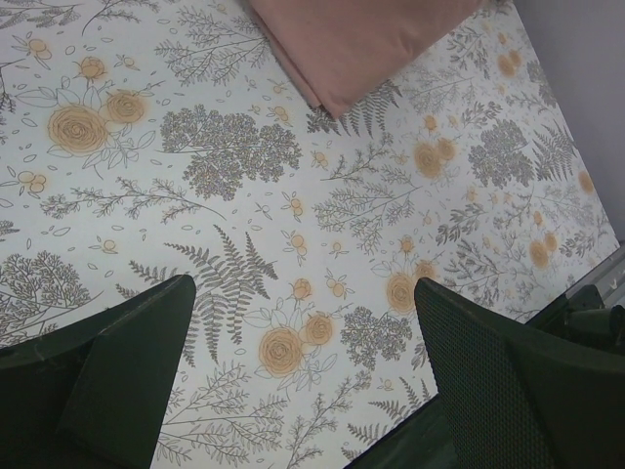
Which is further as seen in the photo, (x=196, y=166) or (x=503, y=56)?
(x=503, y=56)

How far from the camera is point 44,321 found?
252 mm

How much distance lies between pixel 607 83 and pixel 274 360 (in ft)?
2.265

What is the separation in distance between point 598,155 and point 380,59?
0.502 m

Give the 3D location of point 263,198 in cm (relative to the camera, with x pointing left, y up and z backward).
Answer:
(3.8, 3.6, -34.8)

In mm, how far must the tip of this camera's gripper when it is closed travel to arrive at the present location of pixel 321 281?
209

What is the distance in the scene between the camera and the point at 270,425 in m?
0.305

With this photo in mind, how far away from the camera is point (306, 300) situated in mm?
345

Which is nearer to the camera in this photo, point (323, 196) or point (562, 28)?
point (323, 196)

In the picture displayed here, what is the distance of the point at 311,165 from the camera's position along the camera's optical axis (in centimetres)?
38.1

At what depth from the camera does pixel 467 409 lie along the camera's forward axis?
100mm

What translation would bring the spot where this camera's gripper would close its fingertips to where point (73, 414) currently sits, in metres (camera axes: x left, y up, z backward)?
(0.044, -0.017, 0.075)

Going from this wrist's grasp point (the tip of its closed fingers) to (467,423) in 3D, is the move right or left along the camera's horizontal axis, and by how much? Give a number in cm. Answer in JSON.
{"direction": "right", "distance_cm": 4.4}

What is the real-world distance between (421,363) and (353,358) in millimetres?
84

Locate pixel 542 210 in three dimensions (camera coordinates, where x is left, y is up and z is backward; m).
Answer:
(-0.348, 0.040, -0.555)

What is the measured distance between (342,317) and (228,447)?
0.145 m

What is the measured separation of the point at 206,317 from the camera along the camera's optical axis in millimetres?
301

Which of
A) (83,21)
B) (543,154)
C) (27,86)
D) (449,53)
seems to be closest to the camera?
(27,86)

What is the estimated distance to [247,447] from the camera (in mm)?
293

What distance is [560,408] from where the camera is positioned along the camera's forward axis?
0.064 meters

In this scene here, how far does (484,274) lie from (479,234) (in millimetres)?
51

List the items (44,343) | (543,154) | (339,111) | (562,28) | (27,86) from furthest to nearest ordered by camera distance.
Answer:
1. (562,28)
2. (543,154)
3. (339,111)
4. (27,86)
5. (44,343)

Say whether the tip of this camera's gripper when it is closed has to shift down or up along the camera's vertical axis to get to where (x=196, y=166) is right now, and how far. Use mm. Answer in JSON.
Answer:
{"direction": "up", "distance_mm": 79}

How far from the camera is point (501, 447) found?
83 millimetres

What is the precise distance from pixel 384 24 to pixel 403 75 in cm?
10.4

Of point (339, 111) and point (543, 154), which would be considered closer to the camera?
point (339, 111)

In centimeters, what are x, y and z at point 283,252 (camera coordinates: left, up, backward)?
(1.9, -1.3, -34.5)
